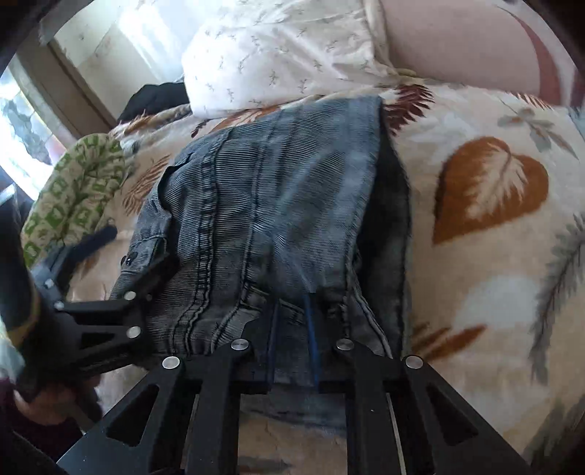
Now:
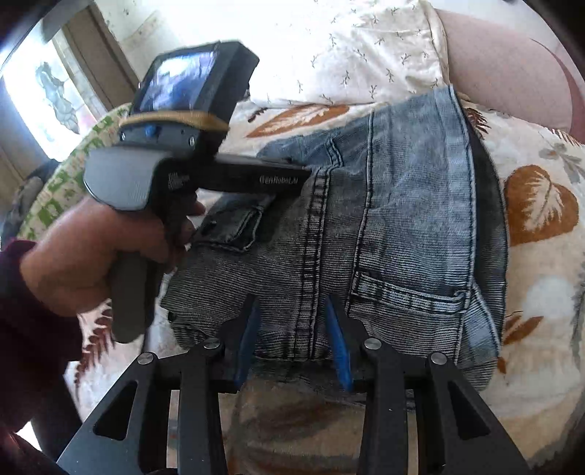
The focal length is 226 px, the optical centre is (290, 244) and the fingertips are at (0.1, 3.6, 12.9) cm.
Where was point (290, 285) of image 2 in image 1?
[186, 294]
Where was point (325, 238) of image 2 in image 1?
[216, 253]
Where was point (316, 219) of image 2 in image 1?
[205, 237]
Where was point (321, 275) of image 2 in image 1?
[212, 286]
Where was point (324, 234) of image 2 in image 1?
[214, 249]
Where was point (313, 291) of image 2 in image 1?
[204, 299]
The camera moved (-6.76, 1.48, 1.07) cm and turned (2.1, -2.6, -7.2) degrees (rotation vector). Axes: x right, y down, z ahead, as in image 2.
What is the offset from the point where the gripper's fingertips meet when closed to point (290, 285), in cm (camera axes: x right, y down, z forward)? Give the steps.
Match in image 1: (186, 294)
Lens distortion: too large to triangulate
Depth by eye ≈ 12.0 cm
Right of the camera = (x - centre x) × depth / focal length = (290 - 290) × 12.0 / 226 = 0.0 cm
Down from the camera = (y - centre y) × depth / focal length = (285 - 244) × 12.0 / 226 = 2.2 cm
Offset = (right, down, depth) - fingertips = (0.0, 2.2, 12.0) - (0.1, 3.6, 12.9) = (-0.1, -1.4, -0.9) cm
Between the fingers? maybe
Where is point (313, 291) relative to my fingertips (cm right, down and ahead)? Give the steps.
Match in image 1: (204, 299)
Lens distortion: too large to triangulate
Depth by eye ≈ 11.8 cm
Right of the camera = (x - centre x) × depth / focal length = (313 - 290) × 11.8 / 226 = 1.2 cm
Down from the camera = (y - centre y) × depth / focal length = (291 - 244) × 11.8 / 226 = 2.5 cm
Offset = (right, down, depth) - fingertips = (1.2, 2.5, 11.8) - (0.1, 3.6, 12.9) = (1.1, -1.1, -1.1) cm
Between the fingers? maybe
